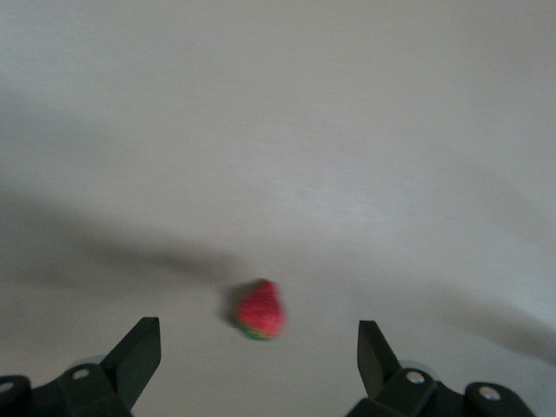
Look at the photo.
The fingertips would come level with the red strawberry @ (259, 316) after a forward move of 5.5 cm.
